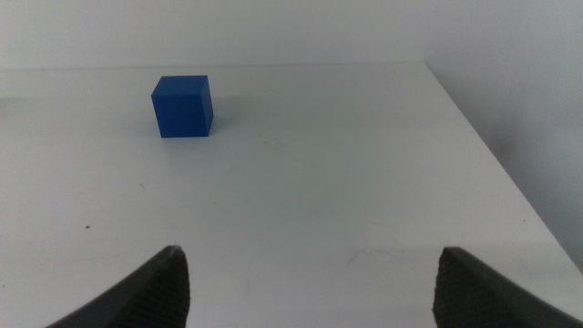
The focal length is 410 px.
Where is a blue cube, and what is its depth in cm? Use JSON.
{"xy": [183, 106], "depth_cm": 43.4}
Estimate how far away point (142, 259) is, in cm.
31.7
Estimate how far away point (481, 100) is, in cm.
67.8
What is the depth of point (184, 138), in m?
0.459
